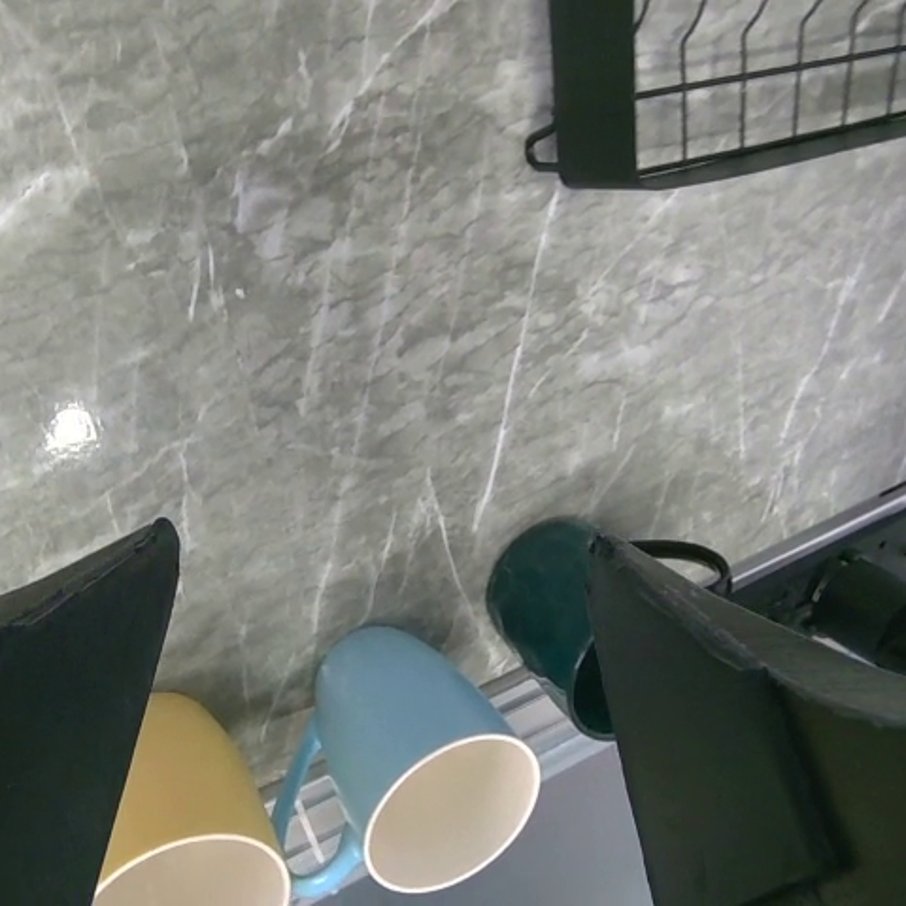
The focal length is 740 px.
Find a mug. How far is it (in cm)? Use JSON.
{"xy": [433, 797], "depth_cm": 34.0}
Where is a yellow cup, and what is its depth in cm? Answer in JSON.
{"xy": [193, 838], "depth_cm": 25.6}
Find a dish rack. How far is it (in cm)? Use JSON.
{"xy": [674, 93], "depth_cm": 33.7}
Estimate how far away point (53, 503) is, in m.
0.30
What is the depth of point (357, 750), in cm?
31.4
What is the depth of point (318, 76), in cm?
28.4
